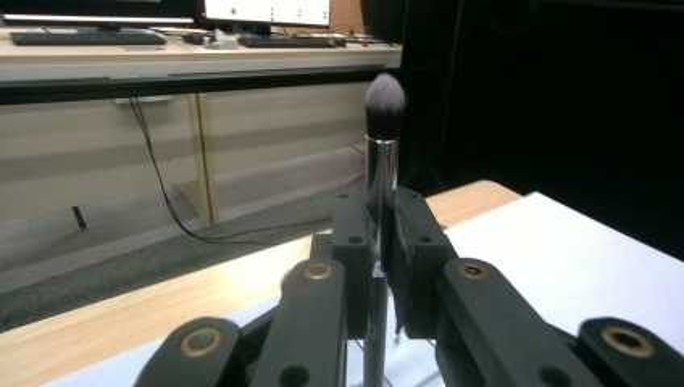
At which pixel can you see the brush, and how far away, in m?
[383, 145], 0.087 m

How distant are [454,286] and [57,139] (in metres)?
1.396

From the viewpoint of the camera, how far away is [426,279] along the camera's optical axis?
0.076m

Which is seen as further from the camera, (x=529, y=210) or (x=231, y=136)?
(x=231, y=136)

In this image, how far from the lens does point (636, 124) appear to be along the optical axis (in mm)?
909

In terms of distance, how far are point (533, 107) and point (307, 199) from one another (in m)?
1.145

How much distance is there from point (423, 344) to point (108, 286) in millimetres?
1311

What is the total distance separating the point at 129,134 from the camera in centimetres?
121.4

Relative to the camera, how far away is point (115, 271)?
1.315 meters

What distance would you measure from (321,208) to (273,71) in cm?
88.5

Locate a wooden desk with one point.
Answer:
(97, 73)

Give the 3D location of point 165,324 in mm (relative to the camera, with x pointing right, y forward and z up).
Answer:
(-186, 364, -138)

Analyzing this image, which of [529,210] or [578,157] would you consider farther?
[578,157]

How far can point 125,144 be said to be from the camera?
3.997 ft

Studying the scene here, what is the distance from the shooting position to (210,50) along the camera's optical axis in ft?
4.226

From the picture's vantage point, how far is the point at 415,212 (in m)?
0.089

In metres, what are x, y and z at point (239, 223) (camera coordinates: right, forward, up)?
(-0.484, 1.643, -0.140)

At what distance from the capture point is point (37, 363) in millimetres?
317

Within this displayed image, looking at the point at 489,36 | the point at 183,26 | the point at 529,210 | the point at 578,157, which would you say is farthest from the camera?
the point at 183,26
